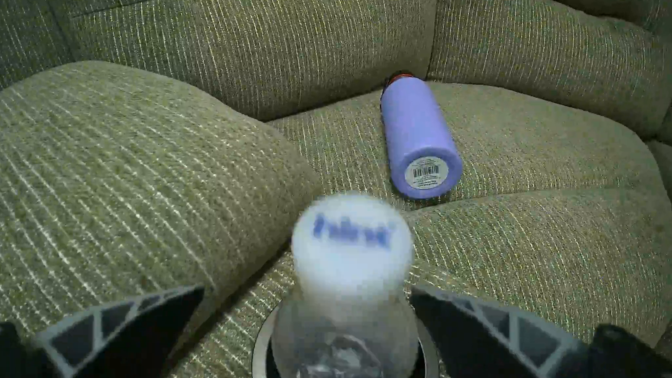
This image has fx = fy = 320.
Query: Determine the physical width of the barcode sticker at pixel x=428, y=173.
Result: 4.5 cm
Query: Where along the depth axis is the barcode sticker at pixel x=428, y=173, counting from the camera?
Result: 33.0 cm
